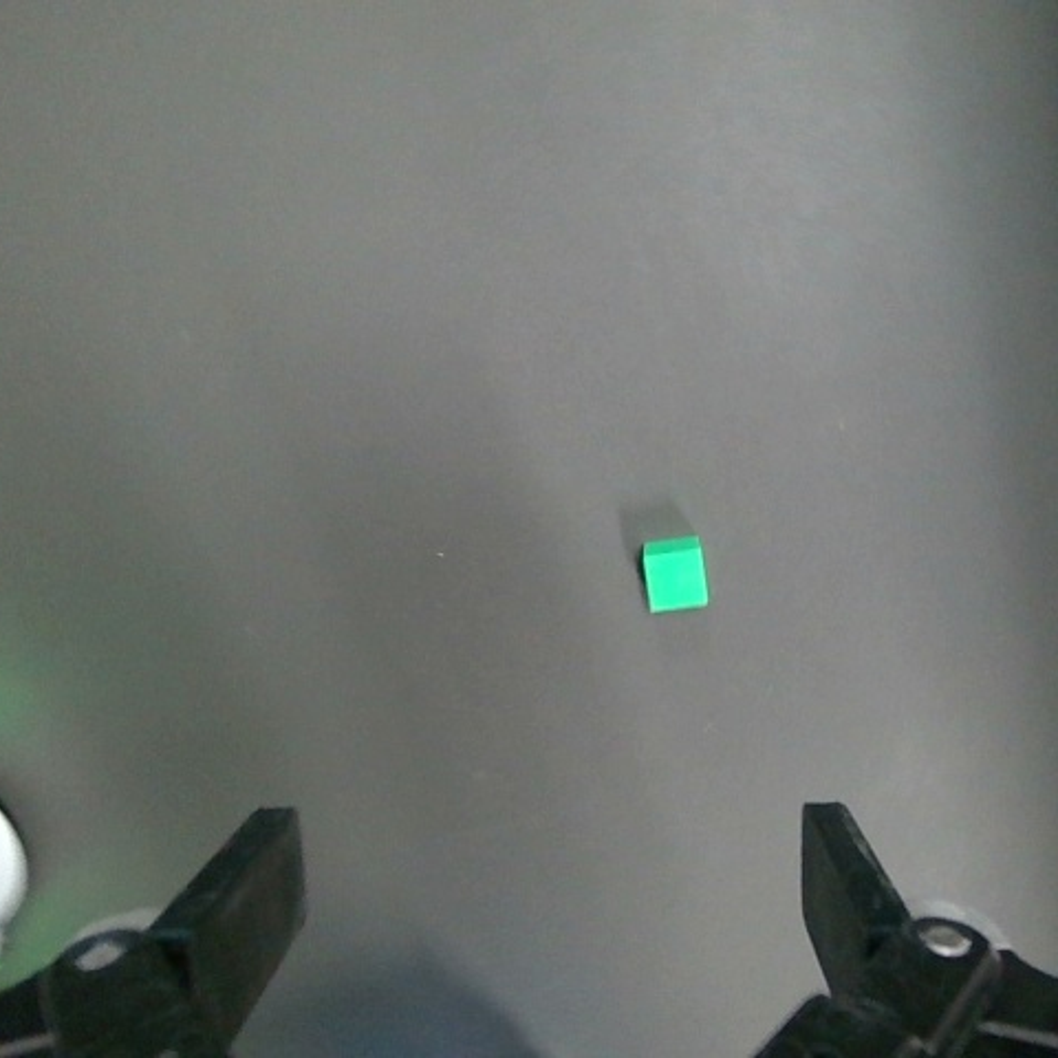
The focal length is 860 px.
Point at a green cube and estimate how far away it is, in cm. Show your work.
Pixel: (673, 563)
Opposite edges: (670, 539), (678, 609)
Size in the image = √((678 − 670)² + (609 − 539)²) = 70 px
Actual size ≈ 4.4 cm
Distance from the camera = focal length × actual size / size in the image = 860 × 4.4 / 70 = 54.1 cm
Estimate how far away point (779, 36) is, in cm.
47.9
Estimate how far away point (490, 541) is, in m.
0.556
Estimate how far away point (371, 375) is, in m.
0.533
